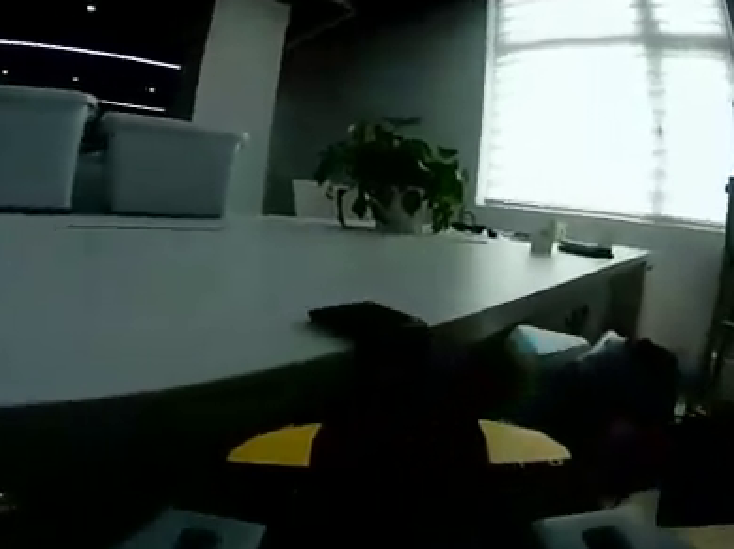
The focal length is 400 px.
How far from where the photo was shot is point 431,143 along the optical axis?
9.994 ft

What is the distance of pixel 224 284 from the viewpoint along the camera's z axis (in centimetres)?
29.9

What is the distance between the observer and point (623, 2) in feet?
5.78

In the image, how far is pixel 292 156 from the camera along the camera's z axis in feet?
14.54

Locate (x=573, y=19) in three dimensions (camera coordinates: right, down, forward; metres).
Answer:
(1.449, -1.787, 2.078)

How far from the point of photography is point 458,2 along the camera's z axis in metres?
2.75

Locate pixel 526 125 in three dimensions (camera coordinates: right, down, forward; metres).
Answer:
(1.118, -1.043, 2.472)

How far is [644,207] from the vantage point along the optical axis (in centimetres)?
190.7

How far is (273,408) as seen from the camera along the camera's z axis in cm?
16.3

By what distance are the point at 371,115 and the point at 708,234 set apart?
3.02 meters

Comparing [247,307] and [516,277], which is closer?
[247,307]

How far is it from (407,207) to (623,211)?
1.78 meters

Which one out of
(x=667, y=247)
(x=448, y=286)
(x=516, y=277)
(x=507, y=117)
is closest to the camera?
(x=448, y=286)

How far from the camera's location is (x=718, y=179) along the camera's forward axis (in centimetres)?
152.5

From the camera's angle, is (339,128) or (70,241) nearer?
(70,241)

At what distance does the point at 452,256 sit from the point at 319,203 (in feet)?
4.08

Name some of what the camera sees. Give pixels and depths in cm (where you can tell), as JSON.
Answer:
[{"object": "wide pale table", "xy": [87, 303], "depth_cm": 19.9}, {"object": "potted plant", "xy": [392, 175], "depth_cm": 104.3}, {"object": "bright window", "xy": [610, 89]}]

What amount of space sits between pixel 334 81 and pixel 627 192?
320.3 centimetres
